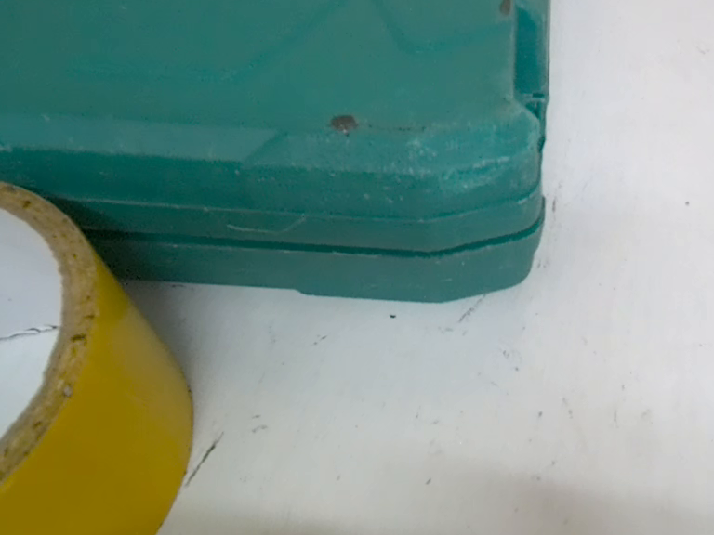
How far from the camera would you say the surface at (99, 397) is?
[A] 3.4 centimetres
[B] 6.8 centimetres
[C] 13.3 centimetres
[C] 13.3 centimetres
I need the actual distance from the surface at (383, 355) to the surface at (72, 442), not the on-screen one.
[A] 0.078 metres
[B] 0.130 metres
[A] 0.078 metres
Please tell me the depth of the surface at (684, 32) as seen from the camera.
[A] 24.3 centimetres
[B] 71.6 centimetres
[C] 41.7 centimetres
[A] 24.3 centimetres
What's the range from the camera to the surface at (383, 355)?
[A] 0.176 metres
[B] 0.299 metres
[A] 0.176 metres
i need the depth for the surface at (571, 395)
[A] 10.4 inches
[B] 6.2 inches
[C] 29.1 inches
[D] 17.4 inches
[B] 6.2 inches
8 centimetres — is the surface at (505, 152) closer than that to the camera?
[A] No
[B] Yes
[A] No
